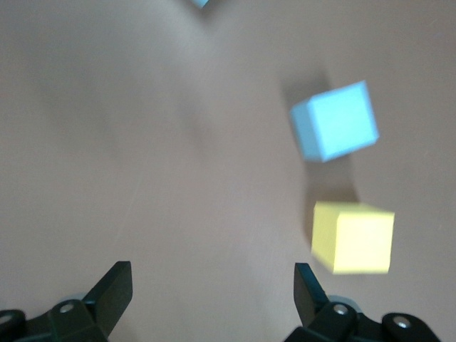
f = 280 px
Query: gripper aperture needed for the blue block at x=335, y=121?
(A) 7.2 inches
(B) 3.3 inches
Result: B
